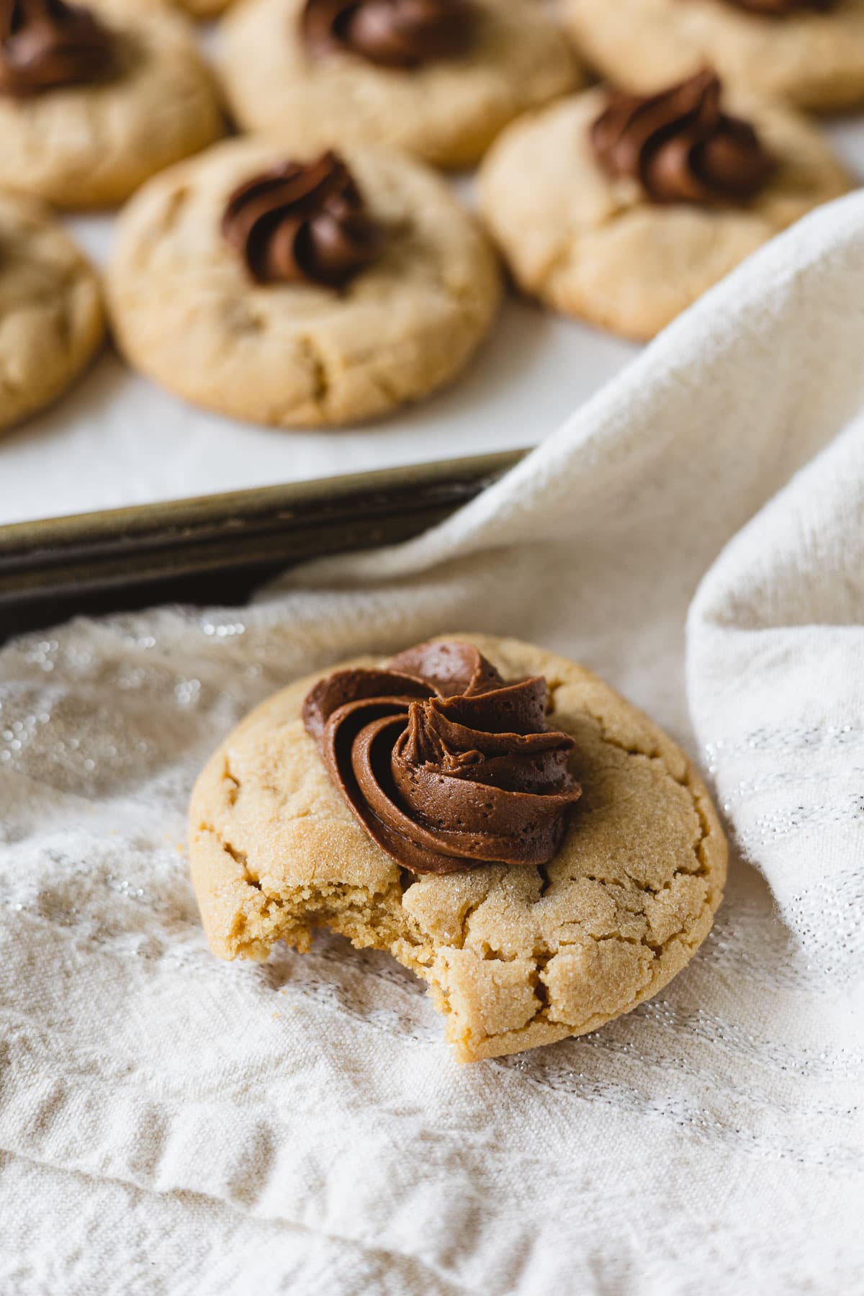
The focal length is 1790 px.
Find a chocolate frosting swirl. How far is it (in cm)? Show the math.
Location: (446, 759)
Endpoints: (314, 687), (562, 824)
Apparent span = √((562 − 314)² + (824 − 687)²) = 283 px
Real span ≈ 3.7 cm
Distance from the camera = focal length × real span / apparent span = 1790 × 3.7 / 283 = 23.4 cm
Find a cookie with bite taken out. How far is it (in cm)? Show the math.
Location: (465, 836)
Endpoints: (197, 785), (721, 887)
Apparent span = √((721 − 197)² + (887 − 785)²) = 534 px
Real span ≈ 7.0 cm
Distance from the camera = focal length × real span / apparent span = 1790 × 7.0 / 534 = 23.5 cm
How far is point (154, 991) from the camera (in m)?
0.24
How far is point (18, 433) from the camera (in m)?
0.28
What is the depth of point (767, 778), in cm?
24.5
